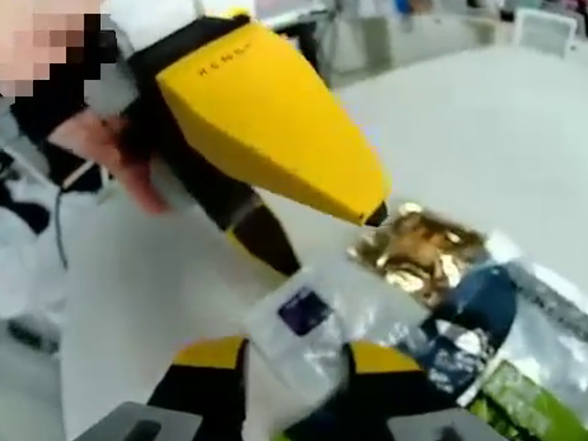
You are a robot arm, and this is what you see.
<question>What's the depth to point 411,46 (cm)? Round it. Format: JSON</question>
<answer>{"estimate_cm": 214}</answer>
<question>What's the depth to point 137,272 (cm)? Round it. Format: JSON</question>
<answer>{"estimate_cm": 20}</answer>
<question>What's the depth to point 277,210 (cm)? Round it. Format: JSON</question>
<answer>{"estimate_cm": 22}</answer>
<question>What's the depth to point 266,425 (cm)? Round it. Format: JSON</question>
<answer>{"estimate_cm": 10}</answer>
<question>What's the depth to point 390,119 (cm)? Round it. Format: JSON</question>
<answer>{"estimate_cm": 30}</answer>
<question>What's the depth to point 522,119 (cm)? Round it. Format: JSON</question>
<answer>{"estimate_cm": 25}</answer>
